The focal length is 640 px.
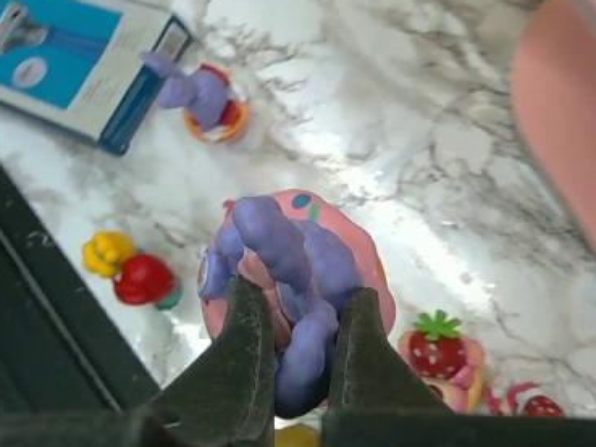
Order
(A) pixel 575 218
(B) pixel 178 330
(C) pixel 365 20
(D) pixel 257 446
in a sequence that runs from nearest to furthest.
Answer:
1. (D) pixel 257 446
2. (A) pixel 575 218
3. (B) pixel 178 330
4. (C) pixel 365 20

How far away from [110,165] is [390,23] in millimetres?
236

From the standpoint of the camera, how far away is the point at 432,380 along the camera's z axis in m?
0.344

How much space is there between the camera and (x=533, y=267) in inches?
15.01

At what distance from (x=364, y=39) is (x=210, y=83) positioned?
12.8 centimetres

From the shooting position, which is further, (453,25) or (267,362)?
(453,25)

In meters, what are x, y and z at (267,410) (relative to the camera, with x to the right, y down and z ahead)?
(-0.004, 0.023, 0.078)

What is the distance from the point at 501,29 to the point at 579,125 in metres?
0.103

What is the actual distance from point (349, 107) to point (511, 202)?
0.132 metres

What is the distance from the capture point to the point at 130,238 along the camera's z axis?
0.471m

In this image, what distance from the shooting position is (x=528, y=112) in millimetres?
381

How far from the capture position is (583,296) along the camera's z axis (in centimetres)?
36.8

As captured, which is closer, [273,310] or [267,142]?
[273,310]

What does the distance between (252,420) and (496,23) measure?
0.423m

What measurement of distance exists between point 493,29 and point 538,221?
14.4 centimetres

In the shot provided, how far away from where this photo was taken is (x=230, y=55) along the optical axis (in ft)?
1.615

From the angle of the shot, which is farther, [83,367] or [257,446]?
[83,367]

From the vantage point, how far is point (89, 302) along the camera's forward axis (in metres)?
0.467

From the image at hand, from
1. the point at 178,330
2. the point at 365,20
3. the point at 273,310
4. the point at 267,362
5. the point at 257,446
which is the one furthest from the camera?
the point at 365,20

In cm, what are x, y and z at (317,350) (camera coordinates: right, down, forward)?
(0.3, 2.0, 10.1)

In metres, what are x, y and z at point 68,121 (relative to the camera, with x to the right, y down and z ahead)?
(-0.168, -0.075, 0.476)

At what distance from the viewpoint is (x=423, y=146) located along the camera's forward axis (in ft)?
1.394

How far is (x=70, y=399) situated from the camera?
448mm
